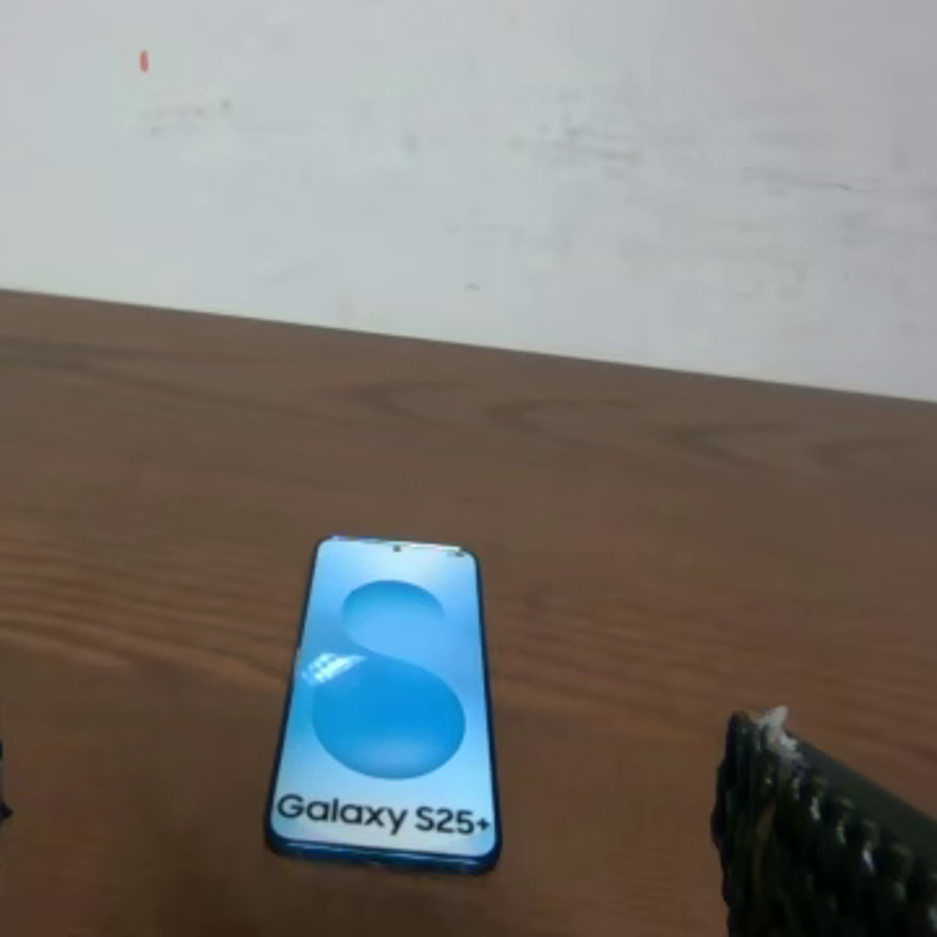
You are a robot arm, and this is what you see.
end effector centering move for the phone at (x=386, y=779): right: 0.7 cm, down: 14.4 cm
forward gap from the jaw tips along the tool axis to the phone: 13.6 cm
